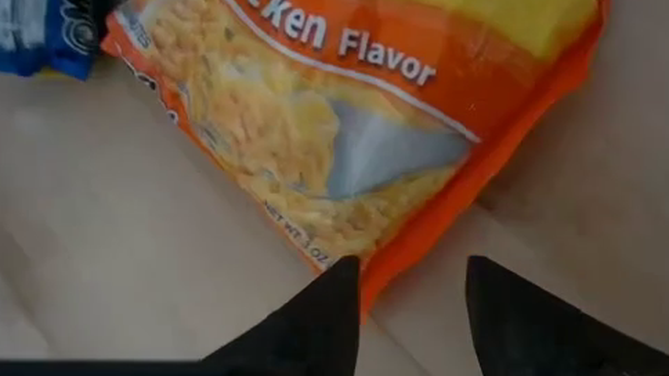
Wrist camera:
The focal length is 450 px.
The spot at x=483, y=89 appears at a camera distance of 96 mm.
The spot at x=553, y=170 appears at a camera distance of 112 mm.
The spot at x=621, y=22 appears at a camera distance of 105 mm.
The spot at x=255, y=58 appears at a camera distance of 113 mm.
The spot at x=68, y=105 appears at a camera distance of 220 mm.
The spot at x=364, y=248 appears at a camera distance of 115 mm.
